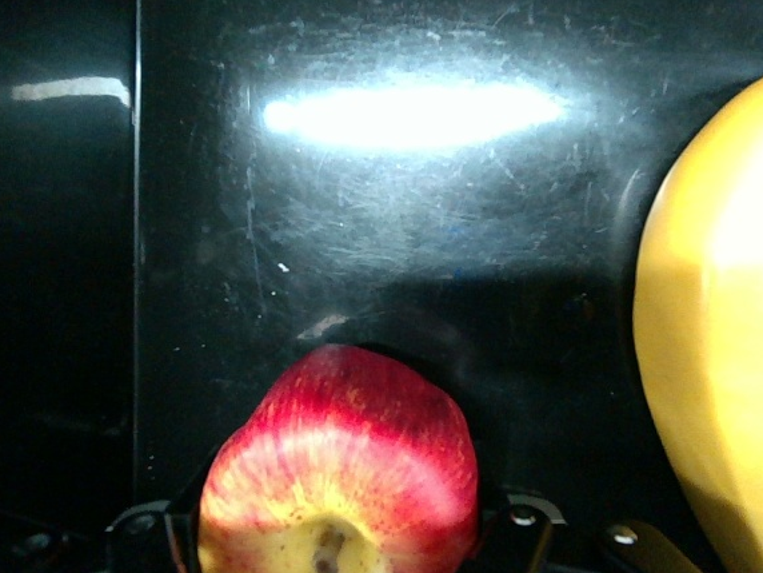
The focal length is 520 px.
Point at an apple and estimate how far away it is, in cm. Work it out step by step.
Pixel: (339, 478)
Edge pixels: (212, 464), (476, 464)
Size in the image = 476 - 212 = 264 px
True size: about 5.9 cm
Depth = focal length * true size / size in the image = 520 * 5.9 / 264 = 11.6 cm
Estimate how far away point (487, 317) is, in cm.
16.3
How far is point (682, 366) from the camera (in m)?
0.126
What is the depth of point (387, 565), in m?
0.108
